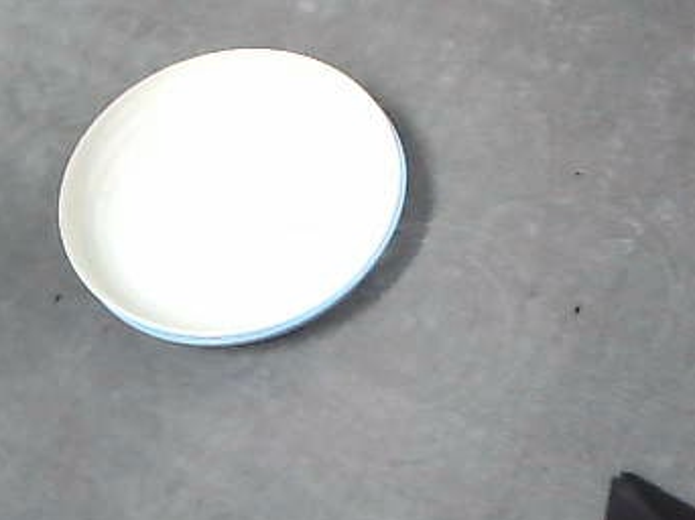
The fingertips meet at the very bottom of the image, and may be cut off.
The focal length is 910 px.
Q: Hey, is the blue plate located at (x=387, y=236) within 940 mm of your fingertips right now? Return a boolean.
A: True
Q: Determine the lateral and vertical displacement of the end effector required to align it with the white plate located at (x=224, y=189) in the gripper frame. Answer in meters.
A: 0.028 left and 0.075 down
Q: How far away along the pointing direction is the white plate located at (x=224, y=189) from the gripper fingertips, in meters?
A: 0.436
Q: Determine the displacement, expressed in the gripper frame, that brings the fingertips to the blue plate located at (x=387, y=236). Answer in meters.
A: 0.064 right, 0.086 down and 0.378 forward
